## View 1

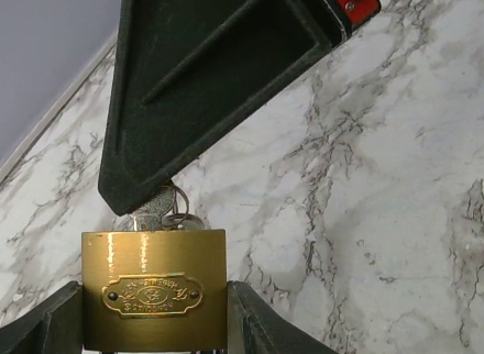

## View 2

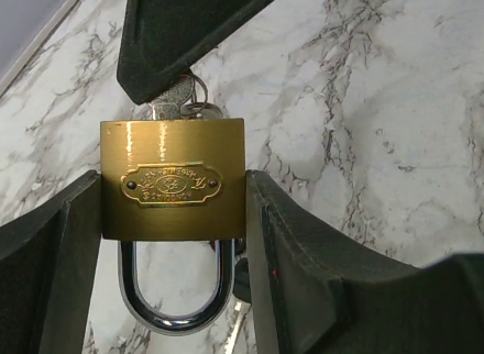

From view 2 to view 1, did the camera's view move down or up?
up

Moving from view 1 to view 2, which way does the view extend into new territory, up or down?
down

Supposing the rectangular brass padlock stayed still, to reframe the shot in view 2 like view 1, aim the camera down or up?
up

